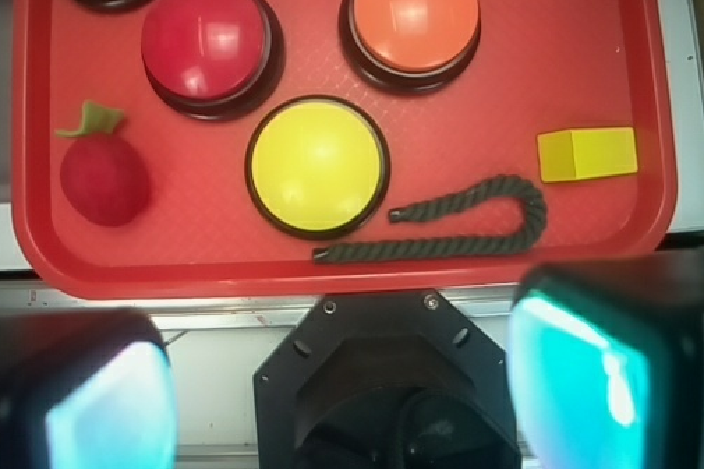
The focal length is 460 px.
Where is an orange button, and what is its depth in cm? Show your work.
Pixel: (413, 14)
Opposite edges: (349, 13), (478, 13)
Size in pixels = 478 - 349 = 129 px
Actual size ≈ 7.6 cm
Depth = focal length * actual size / size in pixels = 460 * 7.6 / 129 = 27.1 cm
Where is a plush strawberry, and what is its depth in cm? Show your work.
Pixel: (103, 173)
Opposite edges: (80, 122), (123, 224)
Size in pixels = sqrt((123 - 80)^2 + (224 - 122)^2) = 111 px
Actual size ≈ 6.5 cm
Depth = focal length * actual size / size in pixels = 460 * 6.5 / 111 = 26.9 cm
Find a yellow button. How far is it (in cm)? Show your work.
Pixel: (319, 161)
Opposite edges: (247, 168), (388, 168)
Size in pixels = 388 - 247 = 141 px
Actual size ≈ 8.0 cm
Depth = focal length * actual size / size in pixels = 460 * 8.0 / 141 = 26.1 cm
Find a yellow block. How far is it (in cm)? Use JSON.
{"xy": [587, 152], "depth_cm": 28.0}
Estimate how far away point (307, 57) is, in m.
0.30
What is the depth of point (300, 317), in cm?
29.2
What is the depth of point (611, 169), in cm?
28.6
